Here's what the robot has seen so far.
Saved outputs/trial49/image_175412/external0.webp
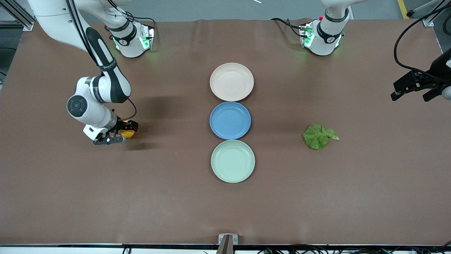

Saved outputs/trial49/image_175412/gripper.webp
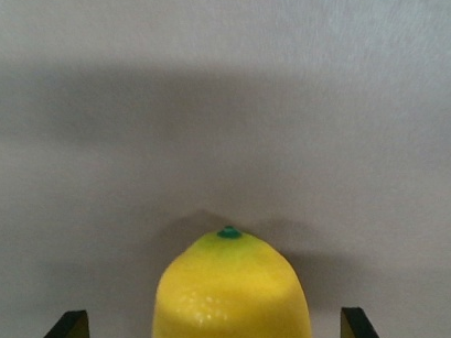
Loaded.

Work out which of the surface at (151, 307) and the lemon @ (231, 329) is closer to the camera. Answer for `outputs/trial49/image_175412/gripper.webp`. The lemon @ (231, 329), I think.
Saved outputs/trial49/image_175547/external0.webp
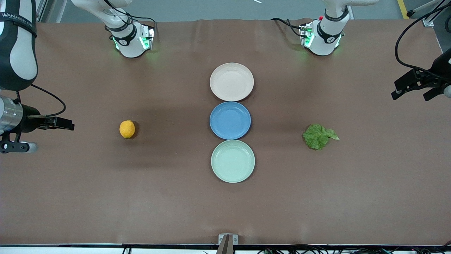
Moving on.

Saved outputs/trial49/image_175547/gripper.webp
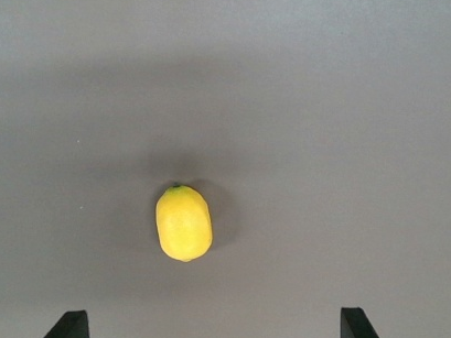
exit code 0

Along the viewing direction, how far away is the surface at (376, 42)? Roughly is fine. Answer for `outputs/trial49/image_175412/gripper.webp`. Depth: 7 inches.
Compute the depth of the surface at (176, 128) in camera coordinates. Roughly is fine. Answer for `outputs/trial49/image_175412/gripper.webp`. It's about 7 inches away.
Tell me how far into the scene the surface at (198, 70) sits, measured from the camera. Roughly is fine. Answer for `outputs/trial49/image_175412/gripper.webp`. Estimated at 7 inches.
